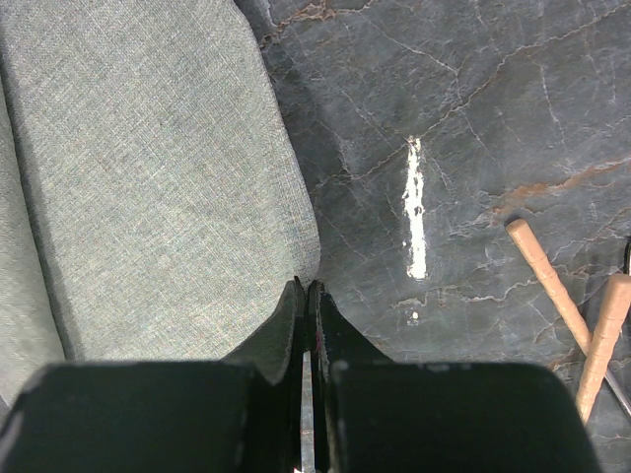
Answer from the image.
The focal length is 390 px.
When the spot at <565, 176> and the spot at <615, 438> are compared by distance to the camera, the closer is the spot at <565, 176>.
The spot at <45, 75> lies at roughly 17 cm from the camera.
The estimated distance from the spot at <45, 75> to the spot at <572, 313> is 25 cm.
